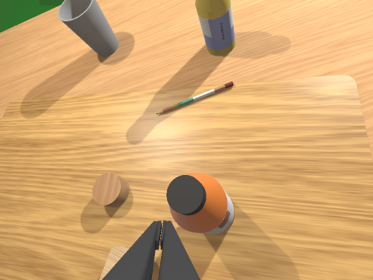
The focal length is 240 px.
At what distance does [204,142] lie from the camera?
35.5 centimetres

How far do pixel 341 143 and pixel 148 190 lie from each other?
0.856 feet

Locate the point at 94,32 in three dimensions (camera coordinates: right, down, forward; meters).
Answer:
(-0.168, -0.194, 0.418)

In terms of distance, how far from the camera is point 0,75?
557mm

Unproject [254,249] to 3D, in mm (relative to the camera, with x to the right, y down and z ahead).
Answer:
(79, 128, 290)

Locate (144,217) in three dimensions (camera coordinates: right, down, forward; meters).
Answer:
(-0.060, 0.108, 0.338)

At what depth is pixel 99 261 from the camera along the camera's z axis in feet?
1.088

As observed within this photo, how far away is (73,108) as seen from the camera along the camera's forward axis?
450mm

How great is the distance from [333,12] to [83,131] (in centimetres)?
45.8

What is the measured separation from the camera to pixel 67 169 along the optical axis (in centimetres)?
40.2

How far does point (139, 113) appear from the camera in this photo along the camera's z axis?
1.326 ft

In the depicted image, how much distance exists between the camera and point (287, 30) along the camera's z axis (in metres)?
0.388

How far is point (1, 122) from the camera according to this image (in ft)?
1.614

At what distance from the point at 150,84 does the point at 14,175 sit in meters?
0.299

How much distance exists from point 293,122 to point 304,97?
0.042 meters

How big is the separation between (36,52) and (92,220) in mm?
444

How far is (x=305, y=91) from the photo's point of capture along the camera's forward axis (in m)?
0.343
